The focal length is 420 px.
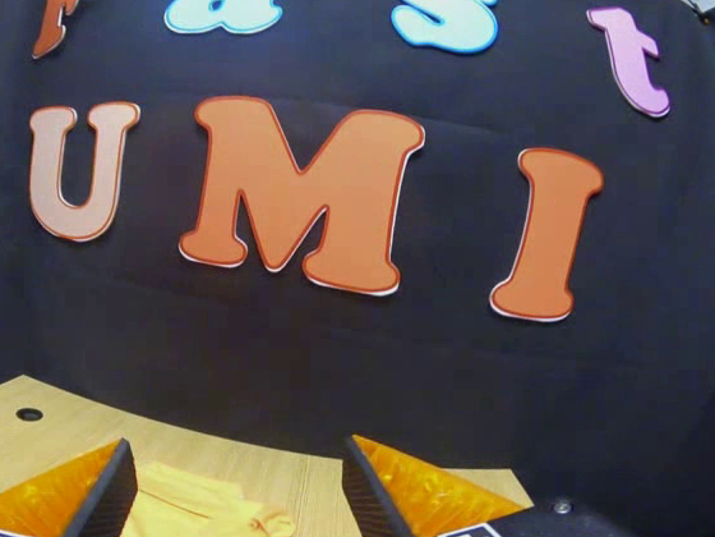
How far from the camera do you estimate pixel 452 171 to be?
24.34 inches

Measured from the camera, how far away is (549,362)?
2.231ft

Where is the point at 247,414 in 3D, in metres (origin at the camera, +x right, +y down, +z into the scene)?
(-0.187, 0.304, 0.683)

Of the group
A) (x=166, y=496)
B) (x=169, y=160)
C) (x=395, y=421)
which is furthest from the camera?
(x=395, y=421)

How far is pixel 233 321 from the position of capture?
0.650m

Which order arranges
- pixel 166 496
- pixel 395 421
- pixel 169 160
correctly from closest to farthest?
pixel 166 496
pixel 169 160
pixel 395 421

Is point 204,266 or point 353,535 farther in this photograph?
point 204,266

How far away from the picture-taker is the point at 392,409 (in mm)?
689

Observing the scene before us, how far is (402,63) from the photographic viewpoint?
23.39 inches

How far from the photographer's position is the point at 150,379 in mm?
667

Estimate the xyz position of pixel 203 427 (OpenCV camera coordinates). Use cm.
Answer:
(-27.4, 34.9, 68.8)

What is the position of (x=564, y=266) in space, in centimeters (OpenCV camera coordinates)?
(36.5, -0.3, 64.5)

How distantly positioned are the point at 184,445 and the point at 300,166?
586 millimetres

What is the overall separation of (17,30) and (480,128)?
3.148 feet

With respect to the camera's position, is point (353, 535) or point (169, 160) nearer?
point (353, 535)

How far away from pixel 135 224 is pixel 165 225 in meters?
0.058

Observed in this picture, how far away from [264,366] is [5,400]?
20.93 inches

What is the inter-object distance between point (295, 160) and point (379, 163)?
0.427ft

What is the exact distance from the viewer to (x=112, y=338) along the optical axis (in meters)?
0.651

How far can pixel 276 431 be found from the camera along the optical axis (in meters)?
0.692

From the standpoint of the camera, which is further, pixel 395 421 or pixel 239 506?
pixel 395 421

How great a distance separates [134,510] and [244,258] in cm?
46.7

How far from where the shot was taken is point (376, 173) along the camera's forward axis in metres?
0.611
